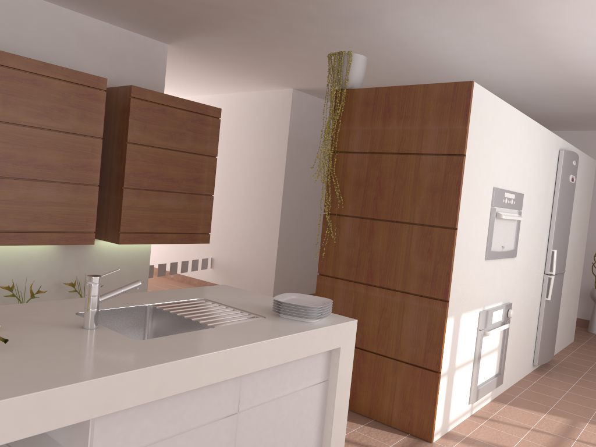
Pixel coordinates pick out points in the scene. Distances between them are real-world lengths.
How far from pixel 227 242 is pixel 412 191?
3789 millimetres

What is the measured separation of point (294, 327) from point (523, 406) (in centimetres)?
243

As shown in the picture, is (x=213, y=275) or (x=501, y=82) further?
(x=213, y=275)

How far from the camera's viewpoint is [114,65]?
13.5 feet

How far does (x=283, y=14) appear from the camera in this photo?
3470mm

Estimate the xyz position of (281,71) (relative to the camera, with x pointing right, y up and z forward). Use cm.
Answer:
(-16, 149, 504)

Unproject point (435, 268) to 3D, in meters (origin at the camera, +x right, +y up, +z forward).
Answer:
(0.77, -0.25, 2.87)

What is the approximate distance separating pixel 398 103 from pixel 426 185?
1.74 feet

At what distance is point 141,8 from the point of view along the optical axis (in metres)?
3.62

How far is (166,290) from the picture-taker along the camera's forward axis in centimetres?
238

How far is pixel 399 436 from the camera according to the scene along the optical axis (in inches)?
115

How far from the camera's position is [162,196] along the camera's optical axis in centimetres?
417

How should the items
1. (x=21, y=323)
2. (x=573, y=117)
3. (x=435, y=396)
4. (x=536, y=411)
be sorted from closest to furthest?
(x=21, y=323) < (x=435, y=396) < (x=536, y=411) < (x=573, y=117)

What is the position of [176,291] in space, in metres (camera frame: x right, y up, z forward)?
(-0.56, -0.32, 2.38)

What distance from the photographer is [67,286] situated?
4.02 m

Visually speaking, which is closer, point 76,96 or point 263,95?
point 76,96

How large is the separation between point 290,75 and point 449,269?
3.06 metres

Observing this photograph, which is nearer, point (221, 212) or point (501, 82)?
point (501, 82)

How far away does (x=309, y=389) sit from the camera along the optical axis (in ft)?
6.63

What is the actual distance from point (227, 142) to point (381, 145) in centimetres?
366

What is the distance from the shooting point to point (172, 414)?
1.50 meters

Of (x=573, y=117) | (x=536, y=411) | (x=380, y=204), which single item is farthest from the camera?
(x=573, y=117)

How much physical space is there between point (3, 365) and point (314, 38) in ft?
10.7
